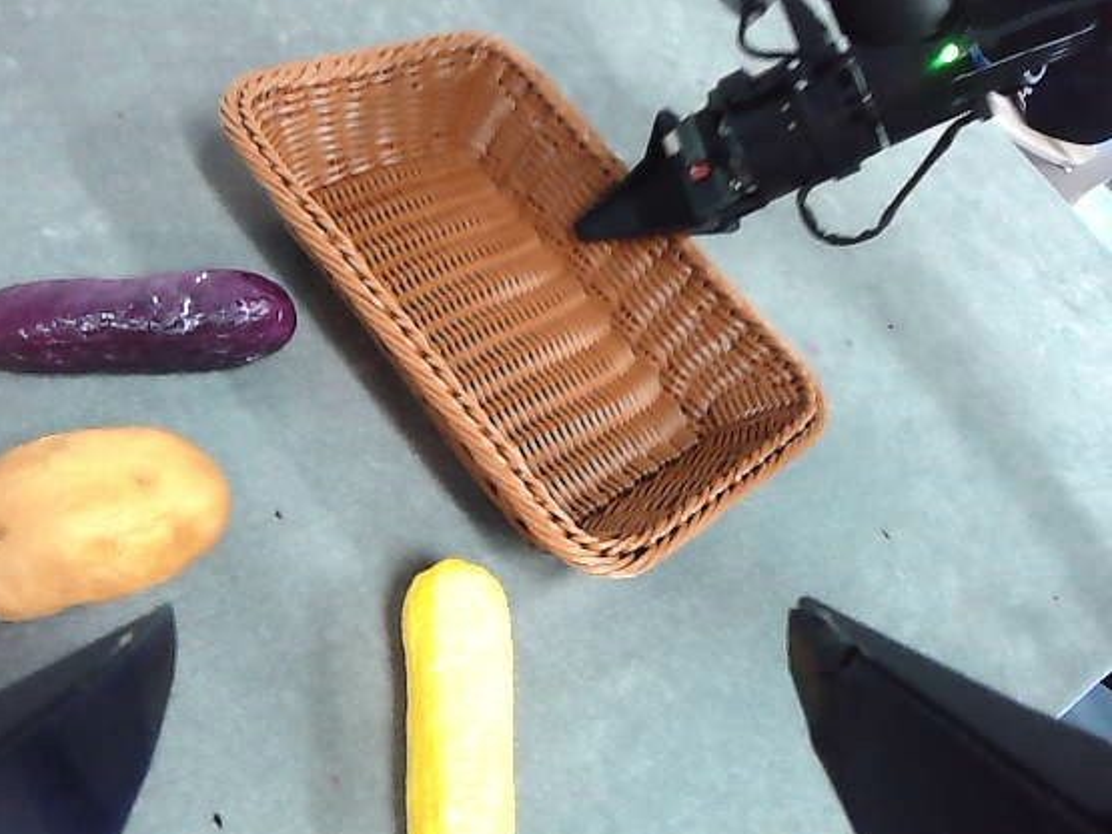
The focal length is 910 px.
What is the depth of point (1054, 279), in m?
0.778
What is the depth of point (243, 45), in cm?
53.8
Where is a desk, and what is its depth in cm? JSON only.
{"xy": [33, 129], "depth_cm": 44.7}
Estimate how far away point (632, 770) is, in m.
0.389
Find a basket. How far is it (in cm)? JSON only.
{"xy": [433, 107], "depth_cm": 52.2}
